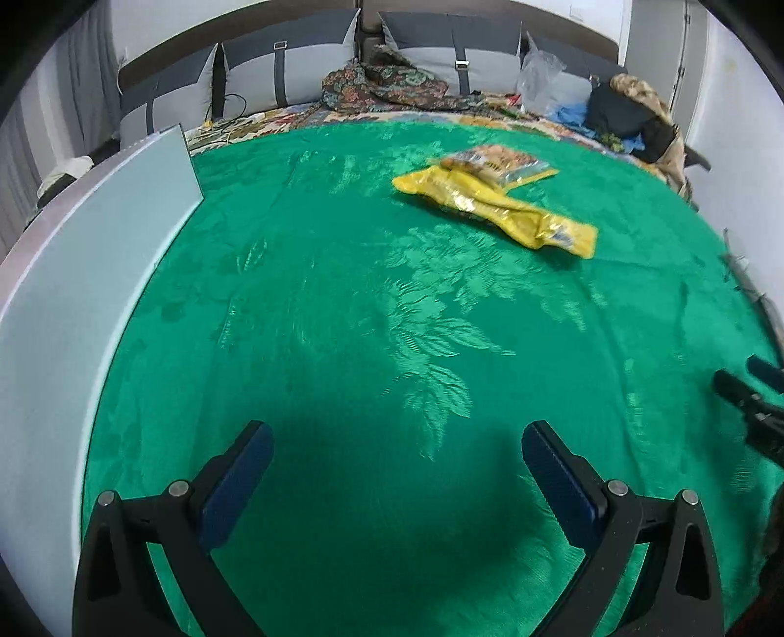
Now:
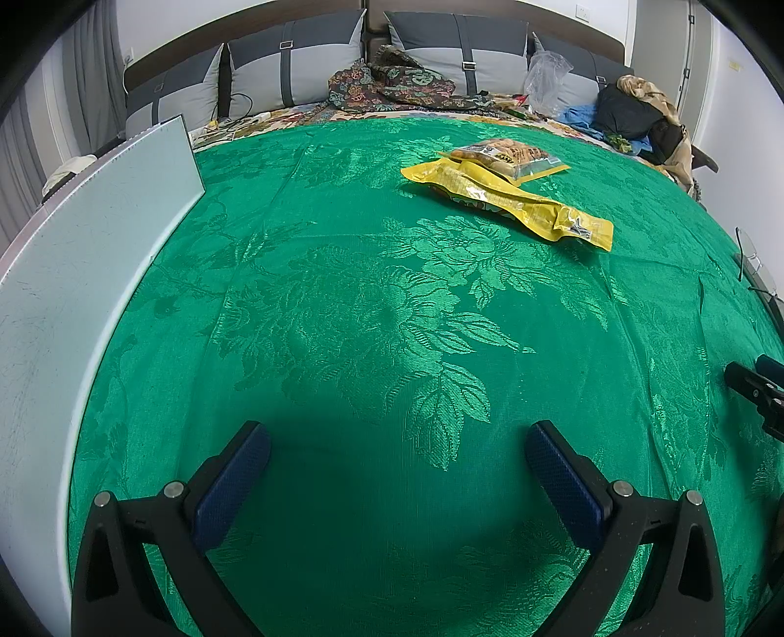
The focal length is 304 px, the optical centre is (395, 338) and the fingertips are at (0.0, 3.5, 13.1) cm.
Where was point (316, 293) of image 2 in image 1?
[314, 301]
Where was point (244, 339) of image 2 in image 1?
[249, 344]
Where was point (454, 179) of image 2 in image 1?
[443, 189]
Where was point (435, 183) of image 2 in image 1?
[425, 192]
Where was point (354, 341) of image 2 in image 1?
[349, 346]
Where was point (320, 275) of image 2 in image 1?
[317, 283]
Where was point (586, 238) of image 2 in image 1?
[567, 246]
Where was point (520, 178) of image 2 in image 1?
[507, 185]
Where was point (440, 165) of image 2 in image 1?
[430, 174]
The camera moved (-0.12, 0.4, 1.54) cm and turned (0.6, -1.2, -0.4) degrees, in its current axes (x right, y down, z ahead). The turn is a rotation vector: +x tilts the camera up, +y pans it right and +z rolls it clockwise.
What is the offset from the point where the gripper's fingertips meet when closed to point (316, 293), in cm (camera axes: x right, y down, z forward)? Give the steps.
Same point in image 1: (314, 301)
Lens distortion: small
With the camera's turn undone = (314, 301) rotated by (-0.6, 1.2, 0.4) degrees = (321, 304)
Disparity in y = 304 − 293 = 11 px
Pixels from centre = 304 − 338 = -34 px
Depth = (focal length × move down − pixels from centre × move ahead) / disparity = (304 × 0.4 − (-34) × 1.54) / 11 = (121.6 − (-52.36)) / 11 = 173.96 / 11 = 15.8 cm
Right of the camera ≈ -4.3 cm
Down from the camera ≈ -2.4 cm
From the fingertips = (right, down, depth) − fingertips = (-4.3, -2.4, 15.8) − (0.0, 3.5, 13.1) = (-4.3, -5.9, 2.7) cm
If I closed now, would that point be between the fingertips? no
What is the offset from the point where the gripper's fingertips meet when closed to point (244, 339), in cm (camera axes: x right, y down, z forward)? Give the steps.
Same point in image 1: (249, 344)
Lens distortion: small
With the camera's turn undone = (249, 344) rotated by (-0.6, 1.2, 0.4) degrees = (257, 346)
Disparity in x = 257 − 244 = 13 px
Pixels from centre = 257 − 395 = -138 px
Depth = (focal length × move right − pixels from centre × move ahead) / disparity = (304 × (-0.12) − (-138) × 1.54) / 13 = (-36.48 − (-212.52)) / 13 = 176.04 / 13 = 13.5 cm
Right of the camera ≈ -7.4 cm
Down from the camera ≈ 0.0 cm
From the fingertips = (right, down, depth) − fingertips = (-7.4, 0.0, 13.5) − (0.0, 3.5, 13.1) = (-7.4, -3.5, 0.4) cm
If I closed now, would that point be between the fingertips? no
